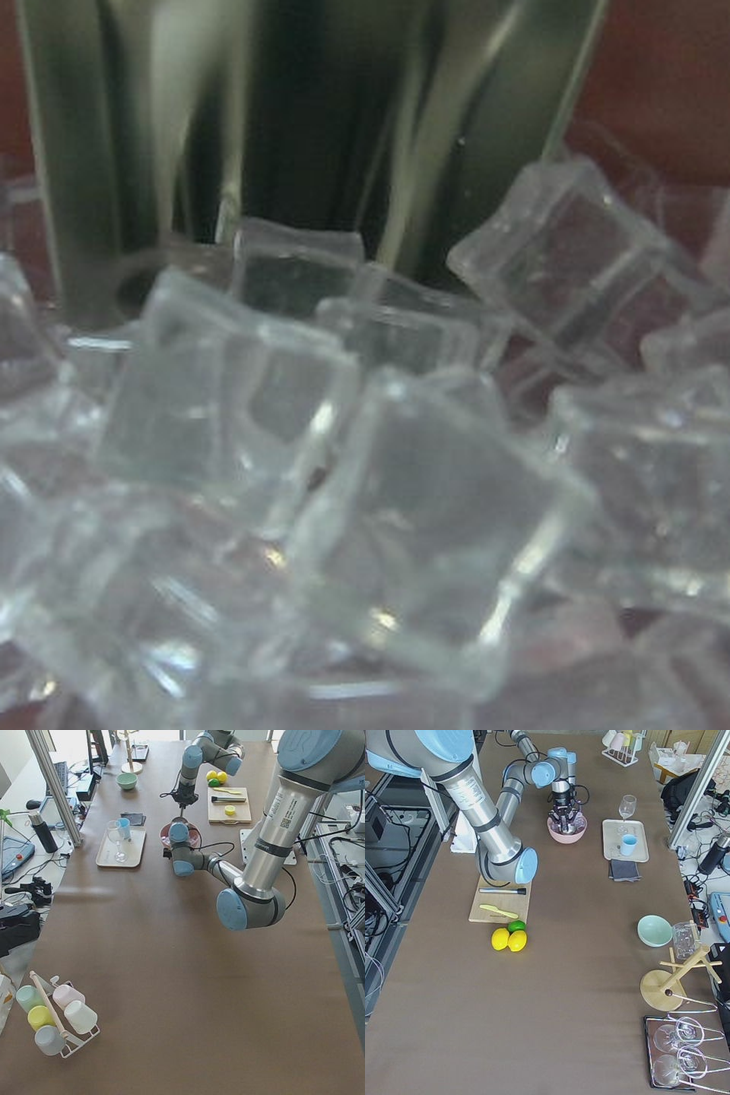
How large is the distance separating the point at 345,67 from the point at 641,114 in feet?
0.25

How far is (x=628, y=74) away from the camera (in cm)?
20.1

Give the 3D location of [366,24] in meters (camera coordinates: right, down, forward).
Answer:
(0.000, -0.058, 0.157)

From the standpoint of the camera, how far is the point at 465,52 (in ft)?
0.53

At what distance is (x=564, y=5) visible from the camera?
15.9 centimetres

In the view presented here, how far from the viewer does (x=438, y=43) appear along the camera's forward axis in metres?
0.16

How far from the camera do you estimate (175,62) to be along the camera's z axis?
0.16 meters

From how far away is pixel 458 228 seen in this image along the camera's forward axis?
0.17 m

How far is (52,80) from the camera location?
155 mm

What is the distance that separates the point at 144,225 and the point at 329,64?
45 millimetres

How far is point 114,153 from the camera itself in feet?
0.53

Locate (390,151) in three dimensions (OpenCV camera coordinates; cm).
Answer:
(0.4, -3.9, 16.9)

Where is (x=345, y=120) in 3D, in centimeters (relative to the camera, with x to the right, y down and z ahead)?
(-0.4, -4.4, 16.6)

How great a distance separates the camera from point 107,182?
16.5cm
